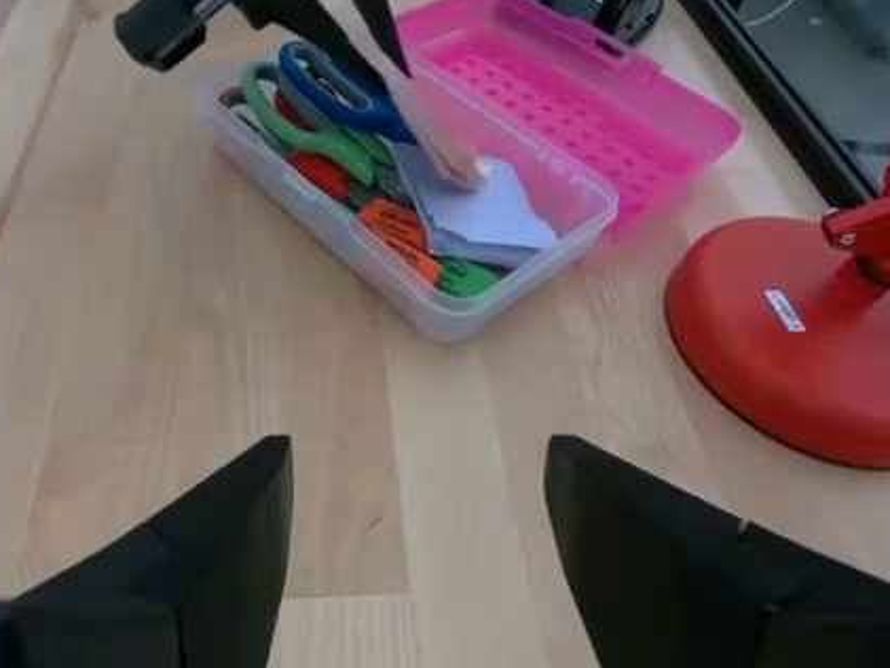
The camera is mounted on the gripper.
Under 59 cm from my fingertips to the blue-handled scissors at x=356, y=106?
Yep
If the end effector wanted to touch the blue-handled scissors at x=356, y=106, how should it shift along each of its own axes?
0.9 cm left, 4.6 cm up and 30.3 cm forward
